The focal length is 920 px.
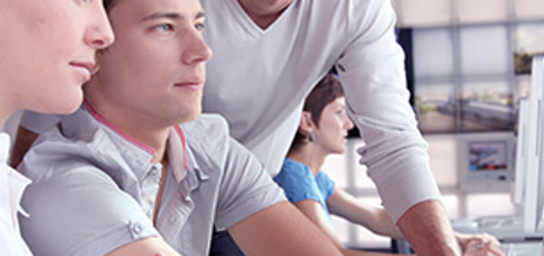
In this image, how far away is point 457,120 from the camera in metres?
9.66

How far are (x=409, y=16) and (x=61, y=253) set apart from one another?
29.2 ft

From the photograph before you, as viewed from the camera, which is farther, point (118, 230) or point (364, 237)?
point (364, 237)

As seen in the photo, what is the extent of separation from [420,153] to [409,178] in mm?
92

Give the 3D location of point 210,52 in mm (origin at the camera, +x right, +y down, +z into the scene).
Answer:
(-104, -126, 1545)

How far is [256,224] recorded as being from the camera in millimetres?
1712

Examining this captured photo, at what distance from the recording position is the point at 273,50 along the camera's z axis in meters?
2.17

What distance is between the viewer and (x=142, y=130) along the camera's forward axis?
153 centimetres

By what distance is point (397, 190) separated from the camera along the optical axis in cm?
202

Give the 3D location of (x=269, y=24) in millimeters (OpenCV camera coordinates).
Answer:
(-5, -247, 2193)

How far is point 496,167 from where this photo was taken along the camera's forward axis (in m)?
9.60

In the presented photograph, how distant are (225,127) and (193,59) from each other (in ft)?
0.87

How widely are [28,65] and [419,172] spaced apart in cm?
117

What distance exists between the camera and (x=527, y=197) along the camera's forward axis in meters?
2.12

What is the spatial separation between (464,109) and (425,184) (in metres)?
7.85

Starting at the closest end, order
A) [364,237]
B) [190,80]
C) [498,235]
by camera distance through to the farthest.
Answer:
[190,80] → [498,235] → [364,237]

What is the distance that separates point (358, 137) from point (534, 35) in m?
2.14

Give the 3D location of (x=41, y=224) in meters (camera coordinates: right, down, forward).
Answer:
(-0.33, 0.14, 1.33)

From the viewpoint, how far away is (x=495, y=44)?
31.5 feet

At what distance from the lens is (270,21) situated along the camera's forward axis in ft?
7.21

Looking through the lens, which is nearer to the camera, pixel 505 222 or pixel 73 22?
pixel 73 22

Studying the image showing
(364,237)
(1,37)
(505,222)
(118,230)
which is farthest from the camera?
(364,237)
